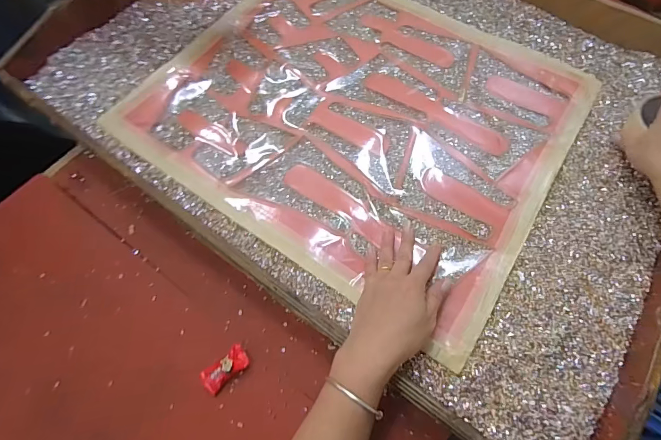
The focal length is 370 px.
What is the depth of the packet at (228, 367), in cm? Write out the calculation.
Edges: (204, 387), (246, 351)
Actual size ~ 5.9 cm
Apparent size = sqrt((246 - 204)**2 + (387 - 351)**2) = 55 px
Depth = focal length * actual size / apparent size = 370 * 5.9 / 55 = 39.7 cm
